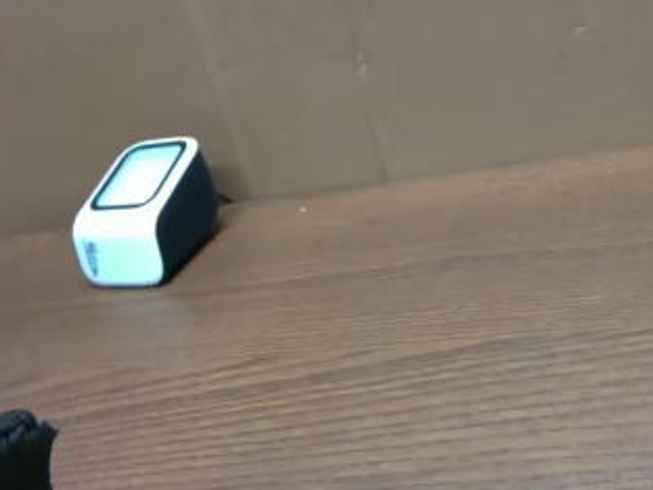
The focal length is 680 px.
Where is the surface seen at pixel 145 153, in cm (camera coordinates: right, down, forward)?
(-16.4, -8.5, 64.4)

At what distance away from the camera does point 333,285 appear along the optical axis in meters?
0.510

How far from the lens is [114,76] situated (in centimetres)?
68.4

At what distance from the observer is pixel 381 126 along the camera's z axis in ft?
2.060

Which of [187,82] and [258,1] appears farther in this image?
[187,82]

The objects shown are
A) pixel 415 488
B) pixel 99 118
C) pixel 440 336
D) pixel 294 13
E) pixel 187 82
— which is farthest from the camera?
pixel 99 118

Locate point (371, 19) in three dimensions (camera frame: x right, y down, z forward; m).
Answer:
(0.040, -0.196, 0.579)

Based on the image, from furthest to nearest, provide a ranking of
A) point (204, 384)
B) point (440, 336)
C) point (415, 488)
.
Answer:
point (204, 384)
point (440, 336)
point (415, 488)

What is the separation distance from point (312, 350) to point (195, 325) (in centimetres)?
11.2

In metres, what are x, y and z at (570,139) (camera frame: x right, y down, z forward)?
(0.218, -0.094, 0.581)

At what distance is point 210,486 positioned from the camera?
37.0 cm

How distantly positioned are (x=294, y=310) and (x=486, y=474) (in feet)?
0.692

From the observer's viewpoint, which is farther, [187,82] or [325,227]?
[187,82]

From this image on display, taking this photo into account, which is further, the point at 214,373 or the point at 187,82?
the point at 187,82

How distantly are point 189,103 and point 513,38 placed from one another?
0.318m

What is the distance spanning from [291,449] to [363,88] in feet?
1.150

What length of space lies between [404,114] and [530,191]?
0.139m

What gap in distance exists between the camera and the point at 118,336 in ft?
1.761

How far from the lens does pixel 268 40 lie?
61.8cm

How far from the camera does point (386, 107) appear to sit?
0.618 metres

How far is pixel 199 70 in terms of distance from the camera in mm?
654

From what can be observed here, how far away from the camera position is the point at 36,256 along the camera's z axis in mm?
732

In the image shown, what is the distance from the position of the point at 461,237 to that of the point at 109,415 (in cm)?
27.2
